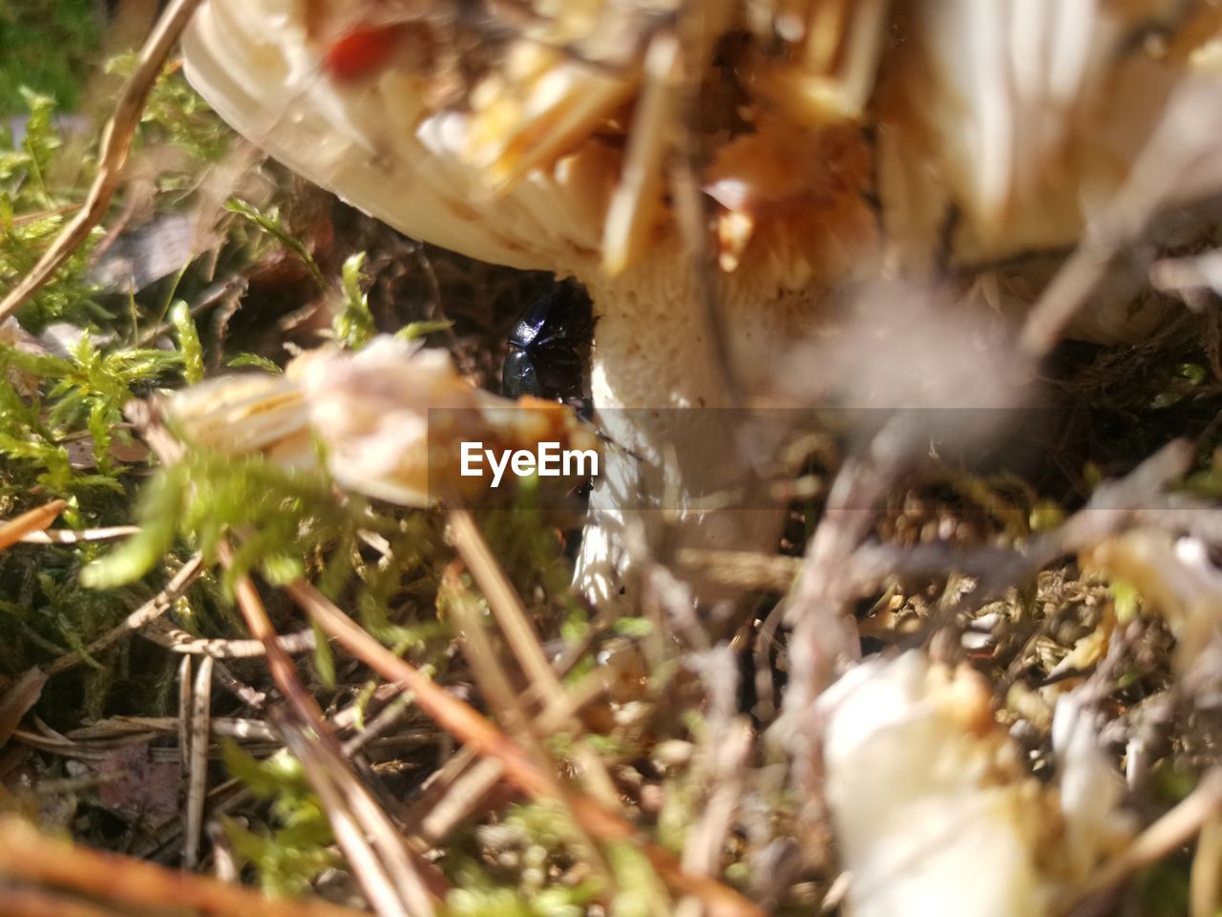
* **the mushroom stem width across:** 0.02 meters
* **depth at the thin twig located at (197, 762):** 0.14 meters
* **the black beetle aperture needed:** 0.01 meters
